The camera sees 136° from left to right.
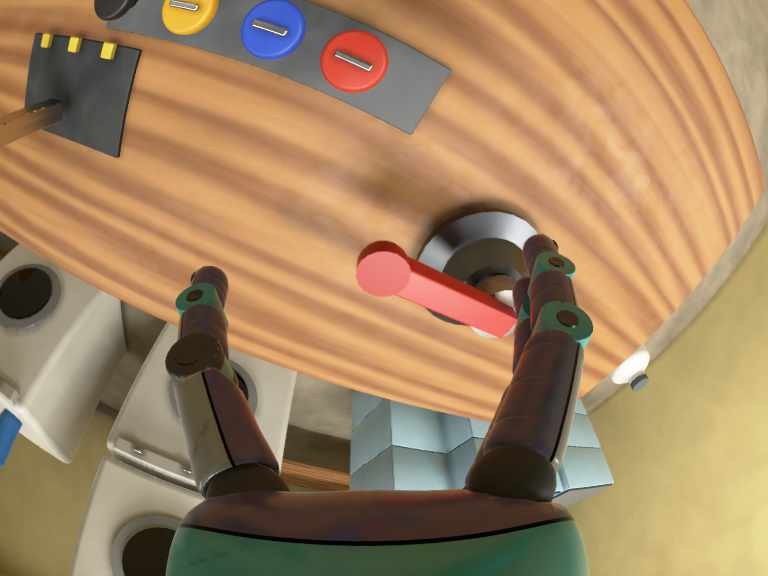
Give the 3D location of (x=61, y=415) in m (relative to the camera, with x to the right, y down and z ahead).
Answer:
(-1.436, 0.568, 0.840)

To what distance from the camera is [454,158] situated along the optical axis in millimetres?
278

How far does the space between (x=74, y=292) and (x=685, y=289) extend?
2.04m

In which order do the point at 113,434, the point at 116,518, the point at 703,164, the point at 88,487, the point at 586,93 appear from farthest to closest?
the point at 88,487 > the point at 113,434 > the point at 116,518 > the point at 703,164 > the point at 586,93

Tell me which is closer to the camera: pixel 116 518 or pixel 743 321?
pixel 116 518

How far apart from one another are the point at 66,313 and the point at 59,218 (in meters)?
1.15

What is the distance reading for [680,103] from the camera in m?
0.22

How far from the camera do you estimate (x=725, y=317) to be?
134.5 cm

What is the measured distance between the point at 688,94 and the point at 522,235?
294mm

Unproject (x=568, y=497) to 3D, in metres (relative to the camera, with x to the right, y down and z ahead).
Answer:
(0.968, 1.099, 1.252)

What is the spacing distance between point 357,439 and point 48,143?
1.60 m

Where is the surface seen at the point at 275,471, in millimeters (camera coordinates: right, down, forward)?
(-24, 40, 60)

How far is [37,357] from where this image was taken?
71.9 cm

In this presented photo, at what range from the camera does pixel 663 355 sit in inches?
69.56

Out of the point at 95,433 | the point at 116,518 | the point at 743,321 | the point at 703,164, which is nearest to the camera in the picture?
the point at 703,164

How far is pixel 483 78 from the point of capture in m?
0.23

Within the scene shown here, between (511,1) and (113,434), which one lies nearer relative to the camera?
(511,1)

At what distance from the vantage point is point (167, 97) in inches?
8.70

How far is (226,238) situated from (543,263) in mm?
320

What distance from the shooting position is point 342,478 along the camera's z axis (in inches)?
72.00

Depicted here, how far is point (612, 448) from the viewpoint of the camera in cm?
185.9

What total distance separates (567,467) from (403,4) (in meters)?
1.78

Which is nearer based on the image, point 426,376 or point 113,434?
point 426,376
